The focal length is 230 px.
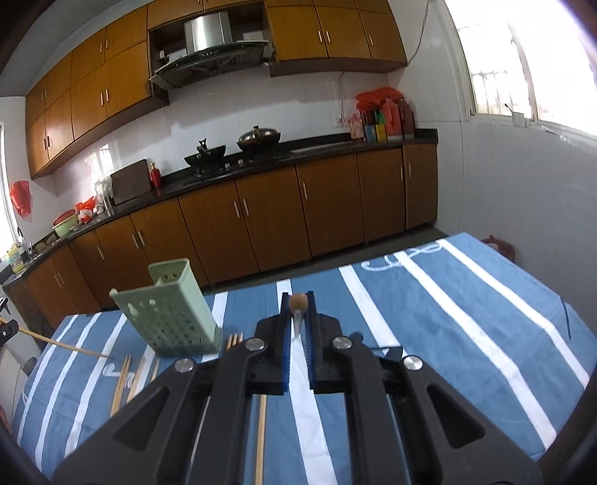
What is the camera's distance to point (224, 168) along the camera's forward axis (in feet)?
4.715

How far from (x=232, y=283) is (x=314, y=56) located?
5.774 feet

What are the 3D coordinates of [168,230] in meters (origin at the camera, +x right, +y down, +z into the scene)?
(-0.832, -0.080, 1.311)

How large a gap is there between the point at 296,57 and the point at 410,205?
4.559ft

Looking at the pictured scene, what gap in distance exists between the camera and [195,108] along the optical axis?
1.504 meters

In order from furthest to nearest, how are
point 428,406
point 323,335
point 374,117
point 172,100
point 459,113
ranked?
point 374,117 → point 172,100 → point 459,113 → point 323,335 → point 428,406

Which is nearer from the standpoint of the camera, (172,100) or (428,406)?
(428,406)

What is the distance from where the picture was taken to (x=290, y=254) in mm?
1579

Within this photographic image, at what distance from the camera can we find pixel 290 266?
1.671m

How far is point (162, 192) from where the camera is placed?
1328mm

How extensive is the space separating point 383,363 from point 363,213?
62.25 inches

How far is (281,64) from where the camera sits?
1.283 metres

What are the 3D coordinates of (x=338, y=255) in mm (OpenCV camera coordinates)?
(304, 91, 1697)

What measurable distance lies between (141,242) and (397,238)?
75.93 inches

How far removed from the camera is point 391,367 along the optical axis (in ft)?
0.223

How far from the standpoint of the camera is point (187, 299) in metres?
0.262

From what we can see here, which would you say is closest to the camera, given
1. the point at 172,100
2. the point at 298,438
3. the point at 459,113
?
the point at 298,438

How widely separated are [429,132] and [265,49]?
1403 millimetres

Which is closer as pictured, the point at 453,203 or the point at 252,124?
the point at 453,203

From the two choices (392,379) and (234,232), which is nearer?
(392,379)

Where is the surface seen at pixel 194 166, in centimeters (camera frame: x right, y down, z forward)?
(-71.6, -53.5, 142.5)

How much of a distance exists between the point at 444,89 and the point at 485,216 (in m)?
0.971

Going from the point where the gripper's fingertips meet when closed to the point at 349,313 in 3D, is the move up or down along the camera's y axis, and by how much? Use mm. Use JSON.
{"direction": "down", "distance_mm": 77}

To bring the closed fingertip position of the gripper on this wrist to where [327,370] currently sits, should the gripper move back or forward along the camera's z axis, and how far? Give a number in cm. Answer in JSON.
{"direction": "back", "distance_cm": 6.0}

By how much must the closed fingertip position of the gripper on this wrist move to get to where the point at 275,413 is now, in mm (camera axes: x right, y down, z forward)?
(-27, 163, 85)

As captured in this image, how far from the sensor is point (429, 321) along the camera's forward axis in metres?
0.292

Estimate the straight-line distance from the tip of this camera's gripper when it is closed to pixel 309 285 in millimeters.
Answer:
308
